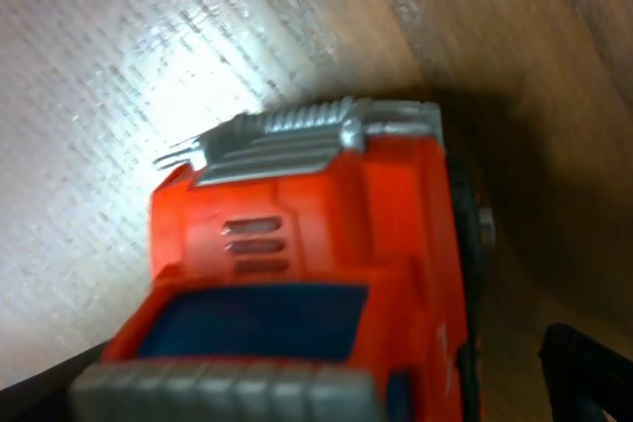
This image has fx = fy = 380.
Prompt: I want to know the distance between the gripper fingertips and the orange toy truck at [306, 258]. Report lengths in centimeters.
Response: 4.6 centimeters.

